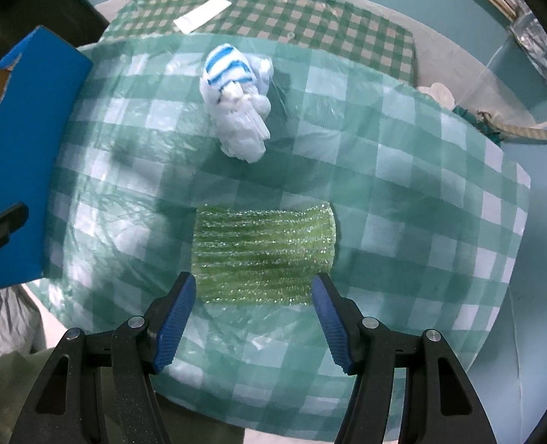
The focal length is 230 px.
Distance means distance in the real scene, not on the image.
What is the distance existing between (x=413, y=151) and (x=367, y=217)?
7.6 centimetres

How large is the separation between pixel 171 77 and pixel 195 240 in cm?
16.1

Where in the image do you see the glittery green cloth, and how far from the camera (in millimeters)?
[266,256], 166 millimeters

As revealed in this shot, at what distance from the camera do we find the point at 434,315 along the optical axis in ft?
0.556

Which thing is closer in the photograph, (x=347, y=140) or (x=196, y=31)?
(x=347, y=140)

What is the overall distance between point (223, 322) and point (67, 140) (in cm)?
27.7

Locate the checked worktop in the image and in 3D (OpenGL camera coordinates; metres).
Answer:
(413,216), at (0.120, 0.004, -0.171)

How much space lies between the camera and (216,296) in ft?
0.542

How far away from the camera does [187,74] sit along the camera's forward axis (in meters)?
0.176

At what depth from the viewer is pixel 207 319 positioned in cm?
17.9

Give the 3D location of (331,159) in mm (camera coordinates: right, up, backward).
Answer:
(46, 49, -174)

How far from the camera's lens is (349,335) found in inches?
2.88

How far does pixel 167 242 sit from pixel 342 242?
143 millimetres

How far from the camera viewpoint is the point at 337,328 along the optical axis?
0.082 m

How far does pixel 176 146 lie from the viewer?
0.178 metres

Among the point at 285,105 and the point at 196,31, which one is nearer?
the point at 285,105

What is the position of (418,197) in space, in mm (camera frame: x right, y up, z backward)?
(125, 20, -170)

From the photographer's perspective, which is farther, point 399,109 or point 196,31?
point 196,31

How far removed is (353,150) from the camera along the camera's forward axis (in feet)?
0.566
